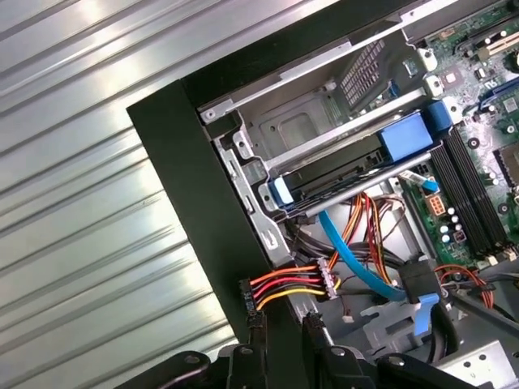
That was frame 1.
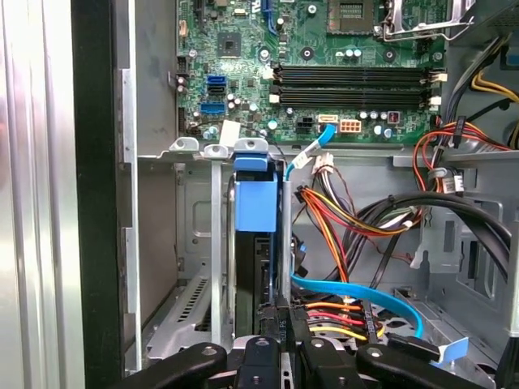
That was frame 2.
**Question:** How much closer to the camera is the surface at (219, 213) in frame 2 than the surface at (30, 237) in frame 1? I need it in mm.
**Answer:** 187 mm

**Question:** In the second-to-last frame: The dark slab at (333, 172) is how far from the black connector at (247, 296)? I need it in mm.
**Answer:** 90 mm

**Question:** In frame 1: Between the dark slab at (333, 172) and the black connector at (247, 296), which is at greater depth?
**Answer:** the dark slab

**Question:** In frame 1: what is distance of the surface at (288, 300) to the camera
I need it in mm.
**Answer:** 182 mm

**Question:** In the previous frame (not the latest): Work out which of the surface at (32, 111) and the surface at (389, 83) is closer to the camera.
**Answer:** the surface at (389, 83)

